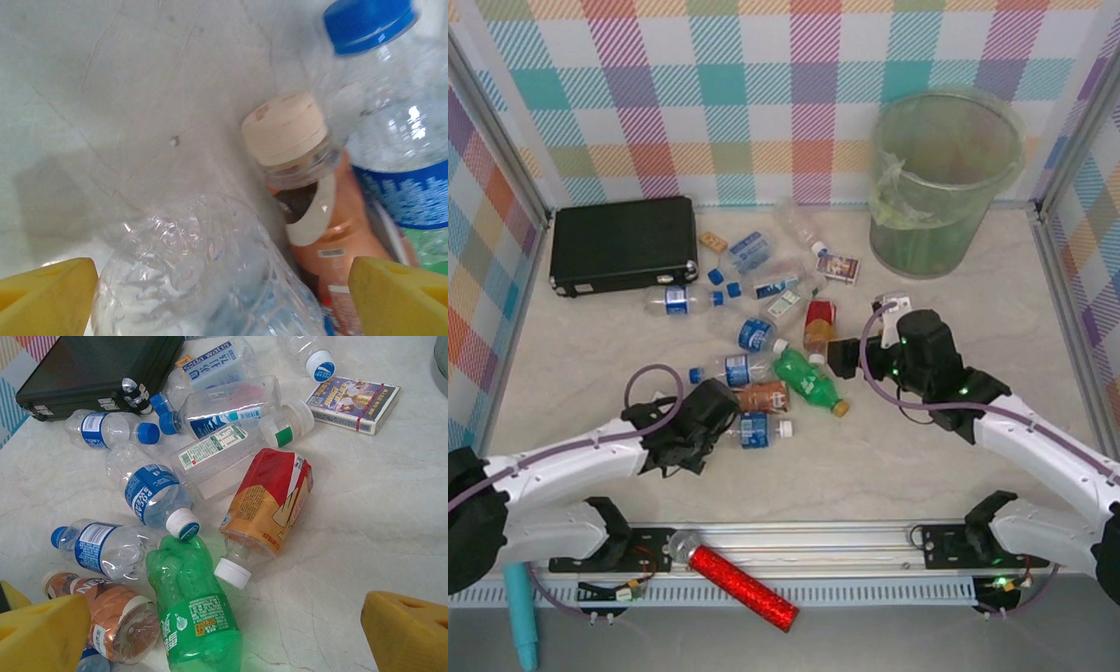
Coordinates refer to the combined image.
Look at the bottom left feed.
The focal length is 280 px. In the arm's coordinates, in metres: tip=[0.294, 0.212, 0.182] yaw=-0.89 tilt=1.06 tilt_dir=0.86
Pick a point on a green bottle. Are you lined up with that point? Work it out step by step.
Green bottle: at (193, 616)
Where the gripper would land, going straight down: (286, 652)
Gap right in the image: about -0.060 m
Gap up in the image: about 0.021 m
Image right, in the arm's axes = (cos(yaw), sin(yaw)) = (cos(-0.89), sin(-0.89)) = (0.629, -0.777)
Image up, in the arm's axes = (-sin(yaw), cos(yaw)) = (0.777, 0.629)
Move = gap right * image right + gap up * image up = -0.060 * (0.629, -0.777) + 0.021 * (0.777, 0.629) = (-0.021, 0.060) m
New position = tip + move = (0.294, 0.212) + (-0.021, 0.060) = (0.273, 0.272) m
Distance to move = sqrt((-0.021)^2 + 0.060^2) = 0.064 m
Lined up (within 0.02 m)? 0.064 >= 0.02, so no
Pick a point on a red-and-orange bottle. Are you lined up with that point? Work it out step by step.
Red-and-orange bottle: at (269, 507)
Where the gripper would land, going straight down: (286, 652)
Gap right in the image: about 0.007 m (measured parallel to the ground, though from here the point appears left of the landing spot)
Gap up in the image: about 0.105 m
Image right, in the arm's axes = (cos(yaw), sin(yaw)) = (cos(-0.89), sin(-0.89)) = (0.629, -0.777)
Image up, in the arm's axes = (-sin(yaw), cos(yaw)) = (0.777, 0.629)
Move = gap right * image right + gap up * image up = 0.007 * (0.629, -0.777) + 0.105 * (0.777, 0.629) = (0.086, 0.061) m
New position = tip + move = (0.294, 0.212) + (0.086, 0.061) = (0.380, 0.273) m
Distance to move = sqrt(0.086^2 + 0.061^2) = 0.105 m
Lined up (within 0.02 m)? 0.105 >= 0.02, so no
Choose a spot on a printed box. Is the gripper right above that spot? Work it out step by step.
Printed box: at (353, 403)
Where the gripper would land, going straight down: (286, 652)
Gap right in the image: about 0.112 m
Gap up in the image: about 0.244 m
Image right, in the arm's axes = (cos(yaw), sin(yaw)) = (cos(-0.89), sin(-0.89)) = (0.629, -0.777)
Image up, in the arm's axes = (-sin(yaw), cos(yaw)) = (0.777, 0.629)
Move = gap right * image right + gap up * image up = 0.112 * (0.629, -0.777) + 0.244 * (0.777, 0.629) = (0.260, 0.066) m
New position = tip + move = (0.294, 0.212) + (0.260, 0.066) = (0.554, 0.278) m
Distance to move = sqrt(0.260^2 + 0.066^2) = 0.268 m
Lined up (within 0.02 m)? 0.268 >= 0.02, so no
